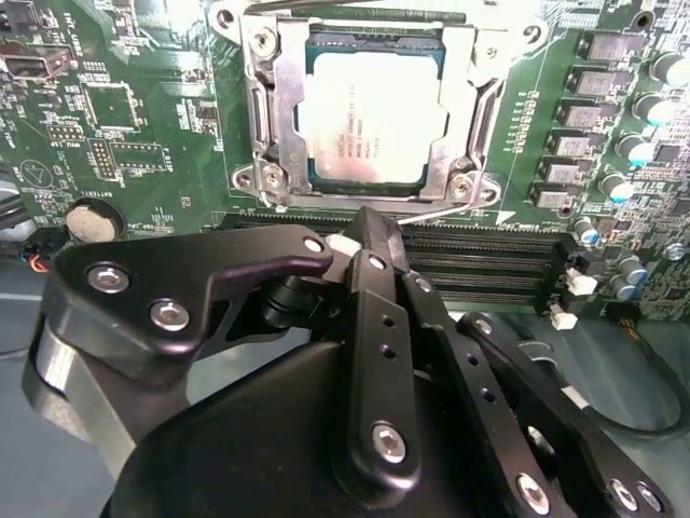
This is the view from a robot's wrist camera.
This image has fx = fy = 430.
The motherboard seen at 130,120 lies at roughly sixteen centimetres from the camera.
Along the camera's viewing axis, the spot at pixel 541,89 is fourteen centimetres out.
The spot at pixel 481,398 lies at roughly eight centimetres from the camera.
Going straight from the spot at pixel 450,339 to the motherboard seen at 130,120 covers fourteen centimetres.
The spot at pixel 541,89 and the spot at pixel 399,123 are five centimetres apart.
The cpu seen at 373,113 and the spot at pixel 340,328 sit about eight centimetres from each other.
The camera is separated from the spot at pixel 168,273 by eight centimetres.
With the spot at pixel 534,387 set to zero depth, the cpu seen at 373,113 sits at four centimetres.
